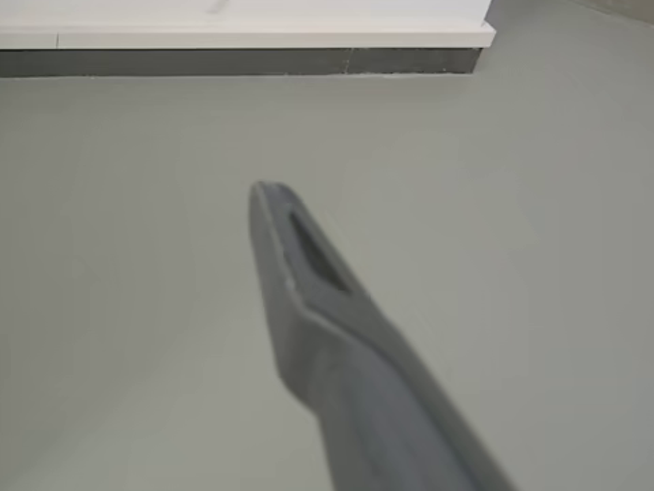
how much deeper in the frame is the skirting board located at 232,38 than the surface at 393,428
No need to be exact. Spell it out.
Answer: Seventy-six centimetres
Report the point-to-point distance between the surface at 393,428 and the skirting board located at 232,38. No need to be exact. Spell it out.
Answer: Eighty-two centimetres
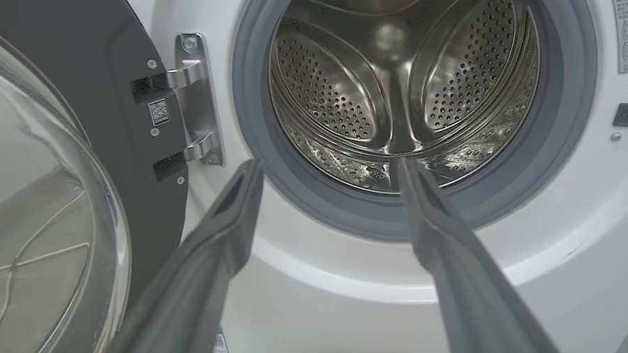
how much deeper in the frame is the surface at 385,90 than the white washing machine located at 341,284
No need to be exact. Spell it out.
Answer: Twenty-five centimetres
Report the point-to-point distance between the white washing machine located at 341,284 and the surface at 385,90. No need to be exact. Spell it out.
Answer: Forty-two centimetres
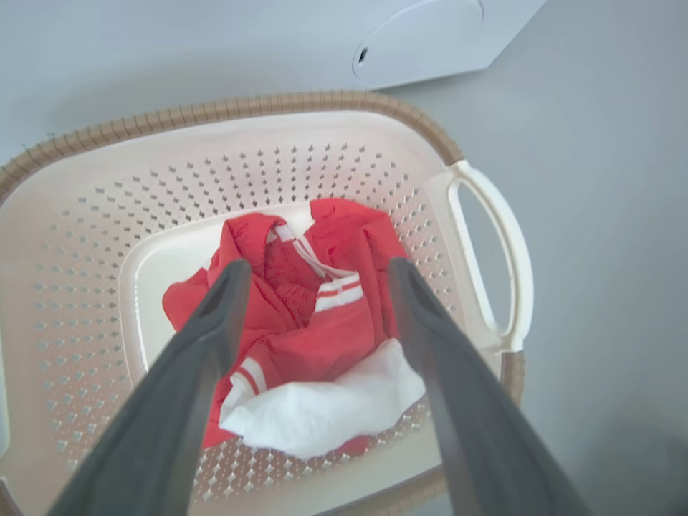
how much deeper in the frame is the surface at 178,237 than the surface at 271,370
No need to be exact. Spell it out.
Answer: Thirteen centimetres
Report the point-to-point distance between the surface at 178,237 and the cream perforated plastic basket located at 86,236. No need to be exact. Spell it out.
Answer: Eight centimetres
